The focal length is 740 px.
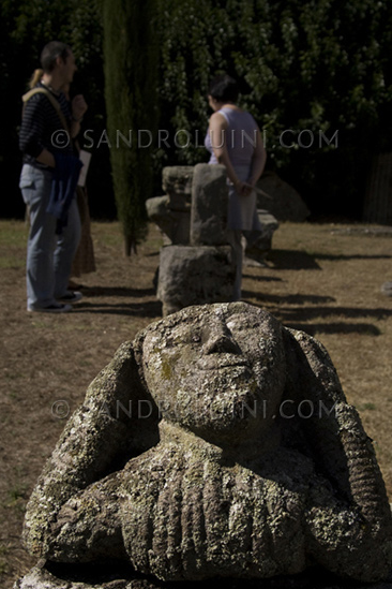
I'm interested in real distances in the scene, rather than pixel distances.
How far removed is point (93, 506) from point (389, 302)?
600 centimetres

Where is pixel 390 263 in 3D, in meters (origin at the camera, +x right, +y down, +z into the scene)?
(2.68, -0.43, 10.16)

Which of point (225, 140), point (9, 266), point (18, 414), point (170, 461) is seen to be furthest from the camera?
point (9, 266)

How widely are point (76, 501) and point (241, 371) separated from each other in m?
0.63

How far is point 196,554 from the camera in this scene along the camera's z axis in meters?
2.02

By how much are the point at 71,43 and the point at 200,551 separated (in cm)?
1266

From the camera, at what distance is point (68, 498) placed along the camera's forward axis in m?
2.21

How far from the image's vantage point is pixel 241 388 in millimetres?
2077

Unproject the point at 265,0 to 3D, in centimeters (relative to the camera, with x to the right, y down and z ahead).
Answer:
(124, -527, 1329)

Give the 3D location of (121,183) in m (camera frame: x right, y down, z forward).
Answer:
(-1.00, -1.47, 9.86)

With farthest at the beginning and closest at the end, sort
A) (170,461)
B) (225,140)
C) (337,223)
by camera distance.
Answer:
1. (337,223)
2. (225,140)
3. (170,461)

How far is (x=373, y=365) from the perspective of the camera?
5.50 metres

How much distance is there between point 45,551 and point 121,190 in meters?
7.99

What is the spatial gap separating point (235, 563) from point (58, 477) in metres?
0.60

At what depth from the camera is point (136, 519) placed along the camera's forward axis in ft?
6.79

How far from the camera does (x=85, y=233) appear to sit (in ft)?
24.2

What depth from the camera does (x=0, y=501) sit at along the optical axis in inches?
133

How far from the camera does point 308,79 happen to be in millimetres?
13161

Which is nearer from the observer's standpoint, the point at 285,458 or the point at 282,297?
the point at 285,458

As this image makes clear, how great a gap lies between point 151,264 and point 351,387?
4.82 meters

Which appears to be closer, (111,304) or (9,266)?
(111,304)

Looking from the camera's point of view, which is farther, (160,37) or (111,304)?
(160,37)

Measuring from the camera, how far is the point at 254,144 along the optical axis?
6.15 m
